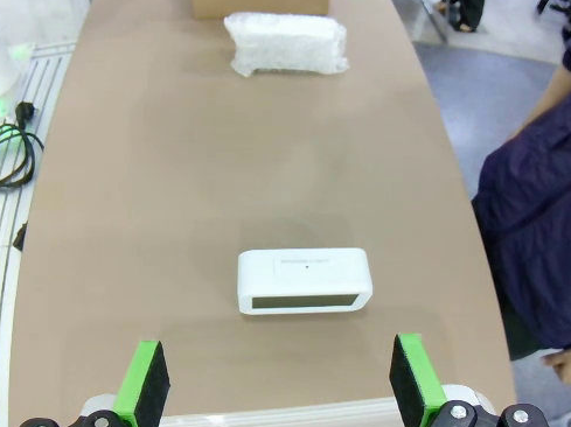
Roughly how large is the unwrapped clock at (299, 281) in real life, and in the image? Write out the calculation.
Physical size ≈ 13.2 cm
Endpoints: (237, 282), (371, 280)
Size in pixels = √((371 − 237)² + (282 − 280)²) = 134 px
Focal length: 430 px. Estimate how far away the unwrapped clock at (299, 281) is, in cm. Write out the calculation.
Depth = focal length × physical size ÷ size in pixels = 430 × 13.2 ÷ 134 = 42.4 cm
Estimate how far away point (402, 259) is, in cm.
50.1
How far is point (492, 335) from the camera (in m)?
0.46
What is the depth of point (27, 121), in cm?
73.7
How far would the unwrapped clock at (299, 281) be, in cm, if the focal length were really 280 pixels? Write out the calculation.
Depth = focal length × physical size ÷ size in pixels = 280 × 13.2 ÷ 134 = 27.6 cm
